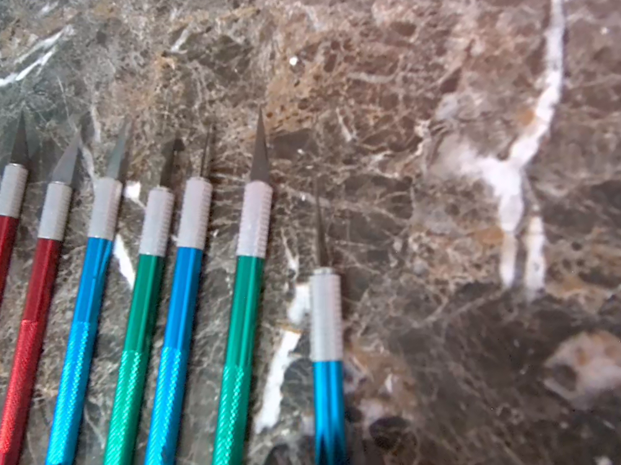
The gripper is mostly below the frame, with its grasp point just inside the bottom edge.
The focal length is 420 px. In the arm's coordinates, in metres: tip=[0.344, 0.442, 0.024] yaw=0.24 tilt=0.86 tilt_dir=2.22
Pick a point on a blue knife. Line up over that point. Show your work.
Blue knife: pixel (325, 395)
Spot straight below the gripper: (325, 459)
Gap right in the picture: about 0.000 m
Gap up in the picture: about 0.012 m
Picture right, in the arm's axes = (cos(yaw), sin(yaw)) = (cos(0.24), sin(0.24)) = (0.971, 0.238)
Picture up, in the arm's axes = (-sin(yaw), cos(yaw)) = (-0.238, 0.971)
Move = gap right * picture right + gap up * picture up = 0.000 * (0.971, 0.238) + 0.012 * (-0.238, 0.971) = (-0.003, 0.012) m
Target = tip + move = (0.344, 0.442) + (-0.003, 0.012) = (0.341, 0.454) m
Distance to move = sqrt((-0.003)^2 + 0.012^2) = 0.012 m
Lined up before moving (within 0.02 m)? 0.012 < 0.02, so yes
